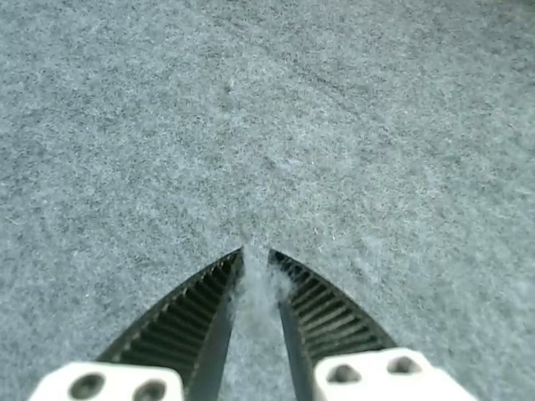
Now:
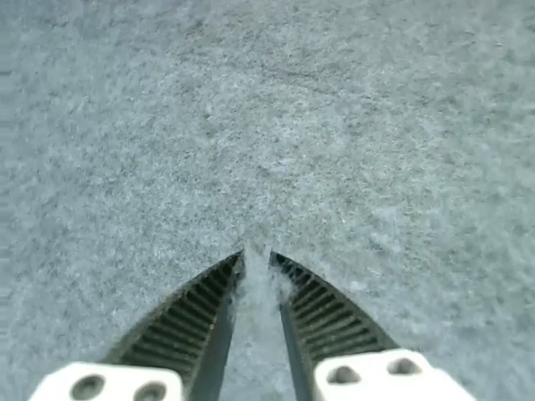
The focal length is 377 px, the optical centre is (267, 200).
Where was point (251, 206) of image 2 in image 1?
[248, 193]
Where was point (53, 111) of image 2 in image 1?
[64, 23]
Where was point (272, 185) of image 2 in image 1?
[274, 180]
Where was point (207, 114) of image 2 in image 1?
[228, 88]
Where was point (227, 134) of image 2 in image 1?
[243, 114]
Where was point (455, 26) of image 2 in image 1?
[479, 94]
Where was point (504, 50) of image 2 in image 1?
[513, 132]
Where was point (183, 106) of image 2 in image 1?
[205, 69]
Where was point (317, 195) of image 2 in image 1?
[314, 204]
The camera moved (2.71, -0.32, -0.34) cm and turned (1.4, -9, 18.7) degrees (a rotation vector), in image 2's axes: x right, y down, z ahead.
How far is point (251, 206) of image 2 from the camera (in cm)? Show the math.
Match in image 1: (248, 193)
Lens distortion: small
Corrected for the turn = (248, 193) rotated by (-1.4, 9, -18.7) degrees = (307, 199)
Parallax in x = 307 - 251 = 56 px
Pixels from centre = 307 - 267 = 40 px
Depth = (focal length * move right - pixels from centre * move ahead) / parallax = (377 * 2.71 - 40 * (-0.34)) / 56 = (1021.67 - (-13.6)) / 56 = 1035.27 / 56 = 18.5 cm
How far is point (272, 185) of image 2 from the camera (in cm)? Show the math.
Match in image 1: (274, 180)
Lens distortion: small
Corrected for the turn = (274, 180) rotated by (-1.4, 9, -18.7) degrees = (327, 178)
Parallax in x = 327 - 272 = 55 px
Pixels from centre = 327 - 267 = 60 px
Depth = (focal length * move right - pixels from centre * move ahead) / parallax = (377 * 2.71 - 60 * (-0.34)) / 55 = (1021.67 - (-20.4)) / 55 = 1042.07 / 55 = 18.9 cm
